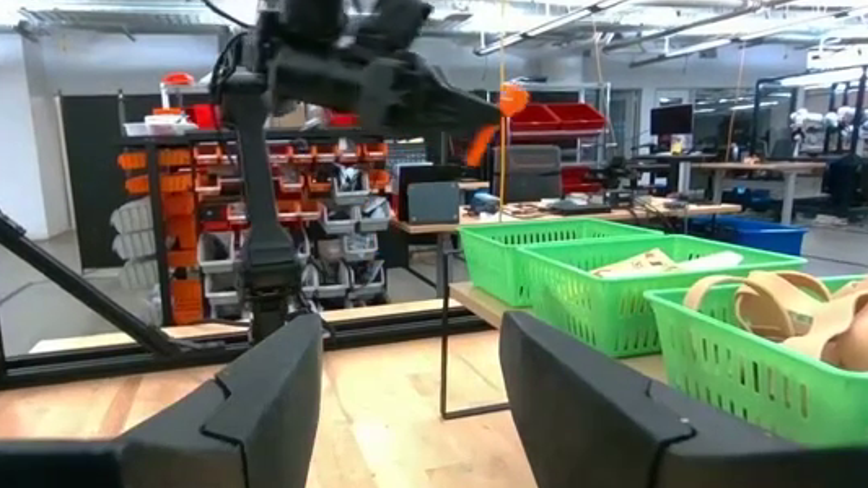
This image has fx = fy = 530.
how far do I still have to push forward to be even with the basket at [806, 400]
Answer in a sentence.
Depth-wise, along the approach, the basket at [806, 400] lies in front of the fingers by 6.8 cm.

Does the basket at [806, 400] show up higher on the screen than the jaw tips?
No.

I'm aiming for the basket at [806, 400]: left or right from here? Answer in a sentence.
Relative to the end effector, the basket at [806, 400] falls on the right.

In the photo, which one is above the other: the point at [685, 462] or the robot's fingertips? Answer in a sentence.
In the photo, the robot's fingertips are above the point at [685, 462].

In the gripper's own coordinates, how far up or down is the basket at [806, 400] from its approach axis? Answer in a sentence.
The TCP, moving up or down in the gripper frame to center on the basket at [806, 400], needs to go 7.0 cm down.

